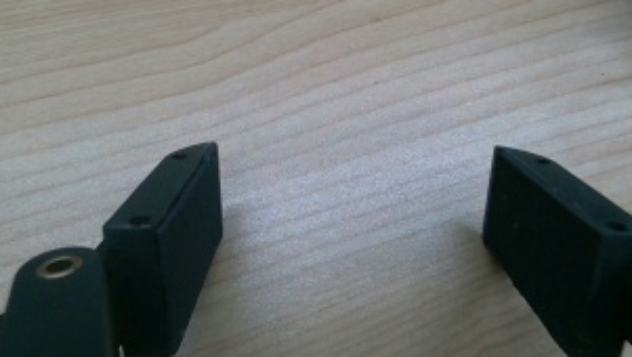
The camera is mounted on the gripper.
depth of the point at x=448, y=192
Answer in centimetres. 11.6
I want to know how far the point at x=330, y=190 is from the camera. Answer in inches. 4.6
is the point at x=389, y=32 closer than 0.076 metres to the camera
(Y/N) N.
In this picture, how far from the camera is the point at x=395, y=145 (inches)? 4.8
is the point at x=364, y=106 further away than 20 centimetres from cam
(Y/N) N.
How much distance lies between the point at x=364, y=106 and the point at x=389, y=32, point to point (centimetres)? 2.9
